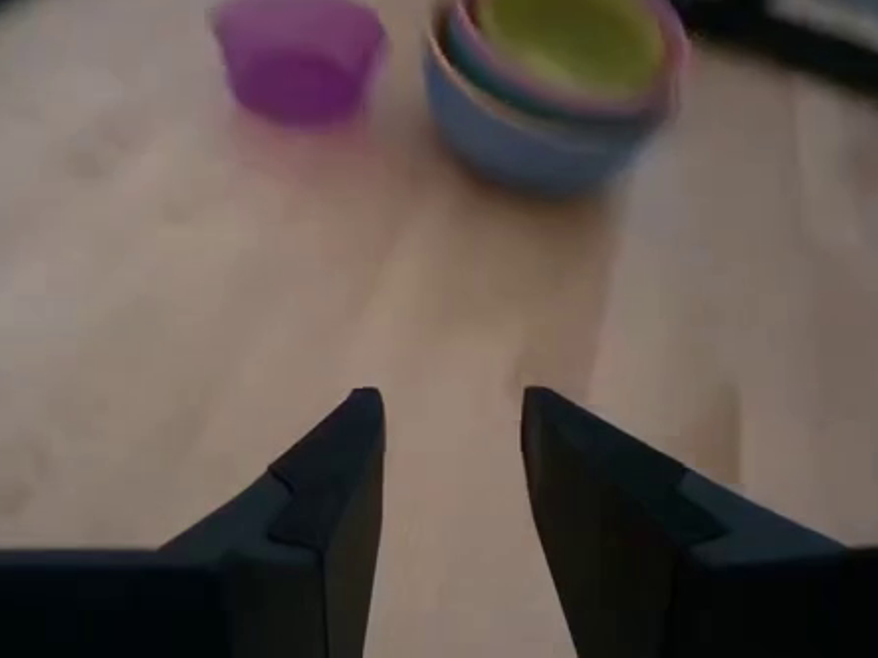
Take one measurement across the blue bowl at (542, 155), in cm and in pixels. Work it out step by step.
Real size ≈ 13.6 cm
Edge pixels: (425, 69), (615, 172)
Size in the image = √((615 − 425)² + (172 − 69)²) = 216 px
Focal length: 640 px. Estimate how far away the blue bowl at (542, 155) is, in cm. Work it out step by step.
Depth = focal length × real size / size in the image = 640 × 13.6 / 216 = 40.3 cm
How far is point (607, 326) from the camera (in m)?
0.383
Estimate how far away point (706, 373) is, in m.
0.375
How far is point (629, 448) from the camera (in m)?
0.082
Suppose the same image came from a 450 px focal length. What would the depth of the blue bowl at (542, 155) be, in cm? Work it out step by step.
Depth = focal length × real size / size in the image = 450 × 13.6 / 216 = 28.3 cm
